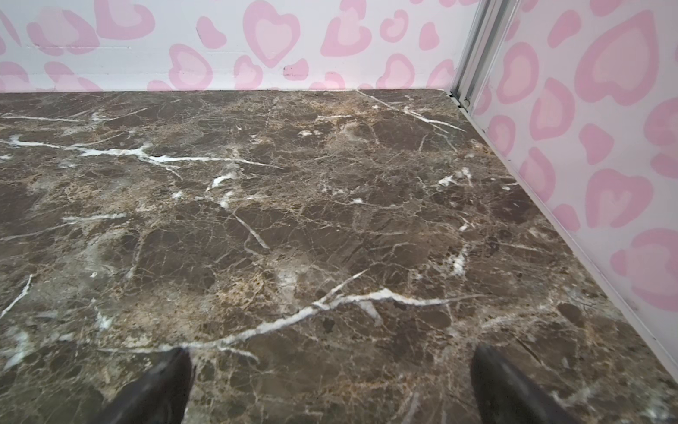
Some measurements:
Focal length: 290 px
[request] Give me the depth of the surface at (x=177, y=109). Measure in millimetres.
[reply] about 338 mm
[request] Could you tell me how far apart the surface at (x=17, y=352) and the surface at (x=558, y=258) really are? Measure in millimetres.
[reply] about 374 mm
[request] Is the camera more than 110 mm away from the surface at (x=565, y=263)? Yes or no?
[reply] yes
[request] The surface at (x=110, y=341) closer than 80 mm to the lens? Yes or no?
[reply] no
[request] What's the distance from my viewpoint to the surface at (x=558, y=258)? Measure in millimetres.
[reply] about 242 mm
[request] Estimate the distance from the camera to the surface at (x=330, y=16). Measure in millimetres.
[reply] about 370 mm
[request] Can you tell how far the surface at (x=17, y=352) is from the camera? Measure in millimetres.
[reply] about 166 mm
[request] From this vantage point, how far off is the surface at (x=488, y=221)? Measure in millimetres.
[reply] about 262 mm
